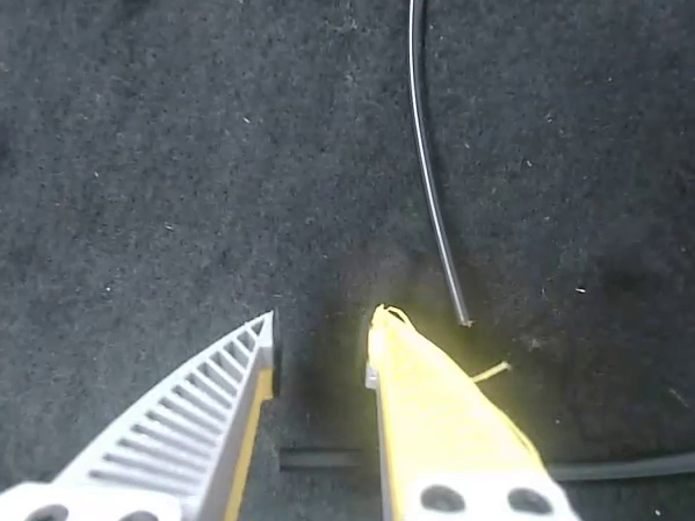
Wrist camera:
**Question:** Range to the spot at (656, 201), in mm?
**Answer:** Approximately 132 millimeters.

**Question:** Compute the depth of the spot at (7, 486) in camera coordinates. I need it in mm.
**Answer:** I'd estimate 138 millimeters.

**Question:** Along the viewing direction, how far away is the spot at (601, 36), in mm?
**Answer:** It's roughly 134 millimeters from the lens.

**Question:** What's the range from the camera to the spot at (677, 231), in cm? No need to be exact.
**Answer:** Depth: 13 centimeters.

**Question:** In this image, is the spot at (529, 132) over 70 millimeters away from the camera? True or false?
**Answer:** true

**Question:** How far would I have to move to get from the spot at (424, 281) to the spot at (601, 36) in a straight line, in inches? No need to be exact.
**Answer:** Best guess: 3 inches.

